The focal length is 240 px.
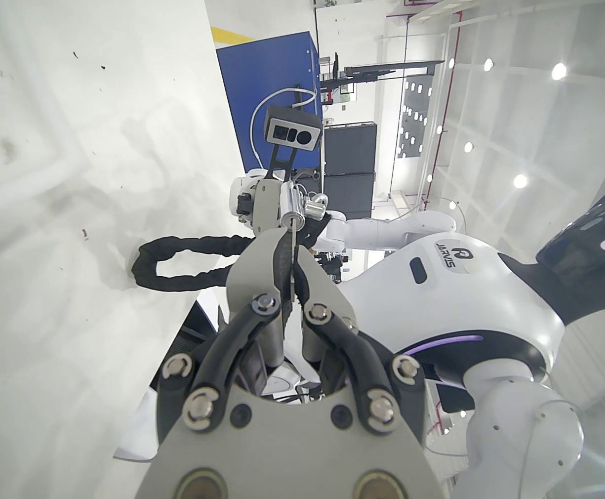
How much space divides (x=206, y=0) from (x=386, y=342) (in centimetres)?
242.6

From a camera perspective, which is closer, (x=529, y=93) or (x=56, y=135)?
(x=56, y=135)

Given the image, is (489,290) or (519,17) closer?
(489,290)

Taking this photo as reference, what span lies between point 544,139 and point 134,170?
17.067 ft

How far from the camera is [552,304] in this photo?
0.368 m

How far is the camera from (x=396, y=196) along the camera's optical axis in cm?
686.8

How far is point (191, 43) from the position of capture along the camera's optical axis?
0.429m

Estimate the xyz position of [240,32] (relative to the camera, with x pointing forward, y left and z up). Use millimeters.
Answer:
(2076, 577, 2025)

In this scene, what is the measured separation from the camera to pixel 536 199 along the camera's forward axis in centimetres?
363.3

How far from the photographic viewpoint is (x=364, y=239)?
653mm

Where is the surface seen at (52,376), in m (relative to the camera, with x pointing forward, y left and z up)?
(0.186, 0.226, -0.115)

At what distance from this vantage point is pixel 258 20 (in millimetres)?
2525

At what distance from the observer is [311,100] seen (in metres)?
0.750

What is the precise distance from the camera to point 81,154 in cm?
18.6

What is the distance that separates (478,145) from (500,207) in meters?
1.434

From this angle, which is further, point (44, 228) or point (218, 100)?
point (218, 100)

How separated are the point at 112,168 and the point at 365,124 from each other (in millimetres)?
3904

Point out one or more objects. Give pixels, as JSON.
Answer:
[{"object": "black cable", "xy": [190, 245]}, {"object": "key", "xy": [294, 239]}, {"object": "lock", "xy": [293, 207]}]
